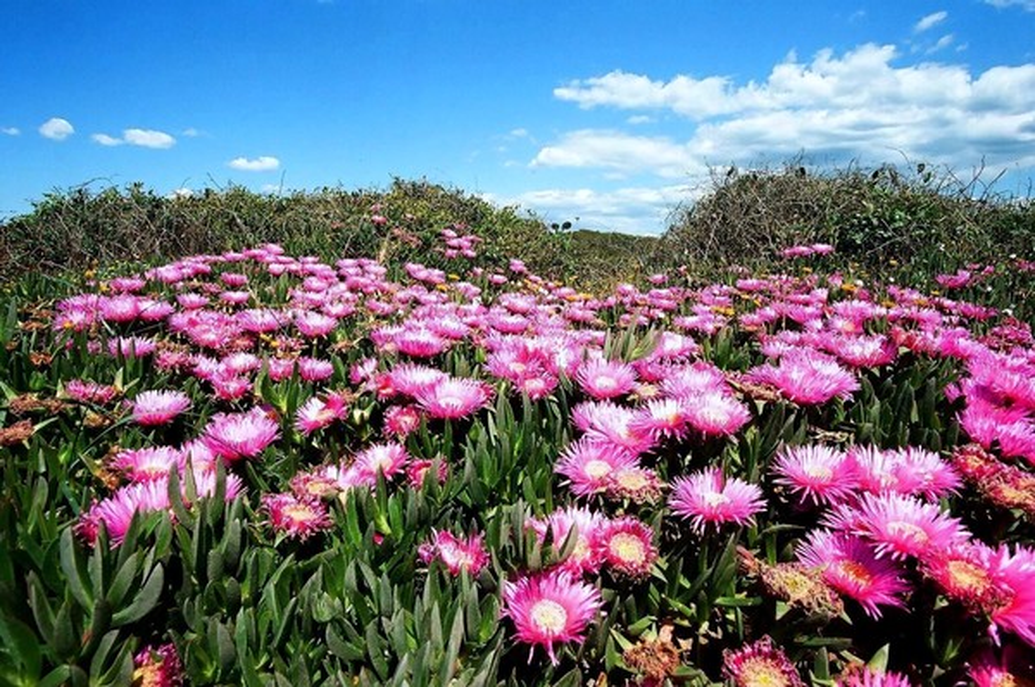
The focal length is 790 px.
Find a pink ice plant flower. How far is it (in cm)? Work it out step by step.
Pixel: (906, 525)
Edges: (858, 516), (968, 537)
Size in the image = √((968 - 858)² + (537 - 516)²) = 112 px
Real size ≈ 9.3 cm
Depth = focal length × real size / size in the image = 790 × 9.3 / 112 = 65.6 cm
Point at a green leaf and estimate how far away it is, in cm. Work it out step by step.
Pixel: (75, 570)
Edges: (64, 530), (87, 606)
Size in the image = √((87 - 64)² + (606 - 530)²) = 79 px
Real size ≈ 5.9 cm
Depth = focal length × real size / size in the image = 790 × 5.9 / 79 = 59.0 cm
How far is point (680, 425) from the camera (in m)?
0.796
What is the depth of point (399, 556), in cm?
69.8
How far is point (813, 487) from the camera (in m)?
0.724
